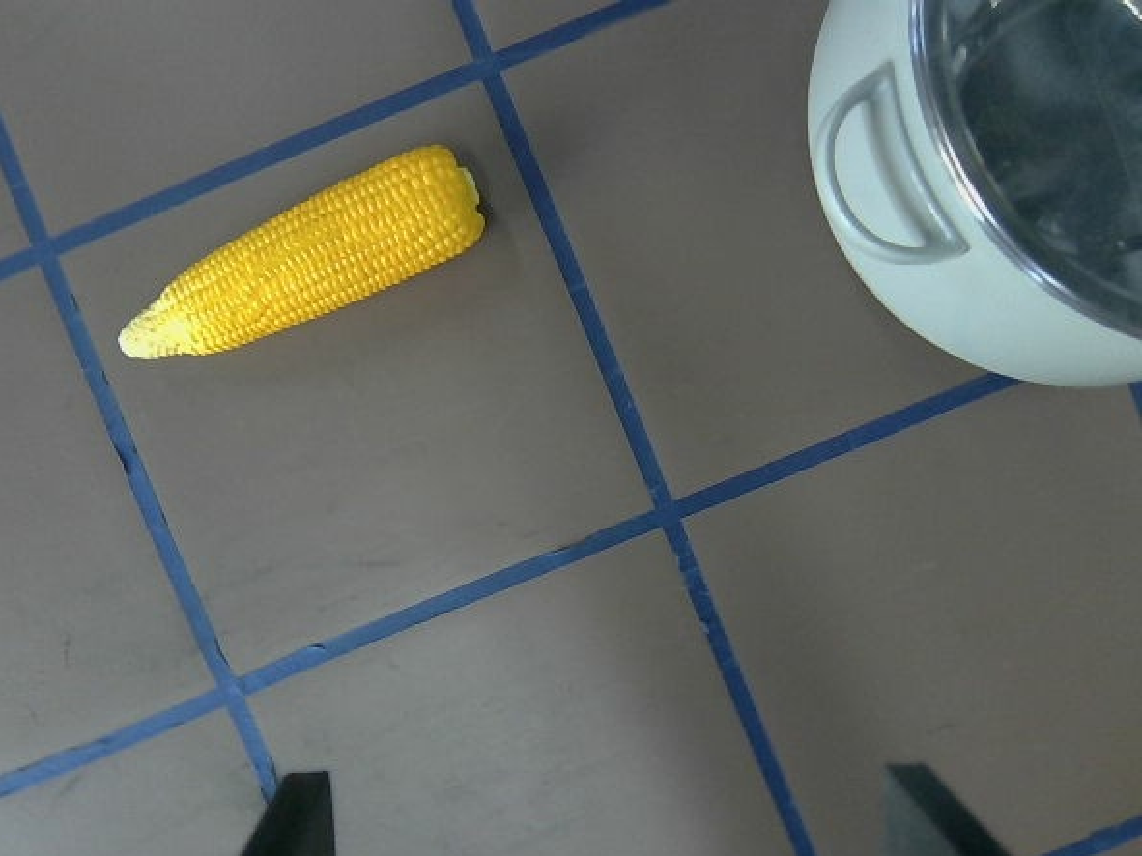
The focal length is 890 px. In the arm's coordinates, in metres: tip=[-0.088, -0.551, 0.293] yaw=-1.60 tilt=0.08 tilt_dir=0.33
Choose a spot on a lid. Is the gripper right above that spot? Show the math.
Lid: at (1028, 82)
Spot straight below the gripper: (570, 563)
Gap right in the image ≈ 0.200 m
Gap up in the image ≈ 0.216 m
Image right, in the arm's axes = (cos(yaw), sin(yaw)) = (cos(-1.60), sin(-1.60)) = (-0.029, -1.000)
Image up, in the arm's axes = (-sin(yaw), cos(yaw)) = (1.000, -0.029)
Move = gap right × image right + gap up × image up = 0.200 × (-0.029, -1.000) + 0.216 × (1.000, -0.029) = (0.210, -0.206) m
Goal = tip + move = (-0.088, -0.551) + (0.210, -0.206) = (0.122, -0.757) m
Length of the move = √(0.210² + (-0.206)²) = 0.294 m
Lined up (within 0.02 m)? 0.294 ≥ 0.02, so no
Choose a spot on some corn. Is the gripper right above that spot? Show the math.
Corn: at (400, 217)
Spot straight below the gripper: (570, 563)
Gap right in the image ≈ -0.075 m
Gap up in the image ≈ 0.162 m
Image right, in the arm's axes = (cos(yaw), sin(yaw)) = (cos(-1.60), sin(-1.60)) = (-0.029, -1.000)
Image up, in the arm's axes = (-sin(yaw), cos(yaw)) = (1.000, -0.029)
Move = gap right × image right + gap up × image up = -0.075 × (-0.029, -1.000) + 0.162 × (1.000, -0.029) = (0.164, 0.070) m
Goal = tip + move = (-0.088, -0.551) + (0.164, 0.070) = (0.076, -0.481) m
Length of the move = √(0.164² + 0.070²) = 0.178 m
Lined up (within 0.02 m)? 0.178 ≥ 0.02, so no
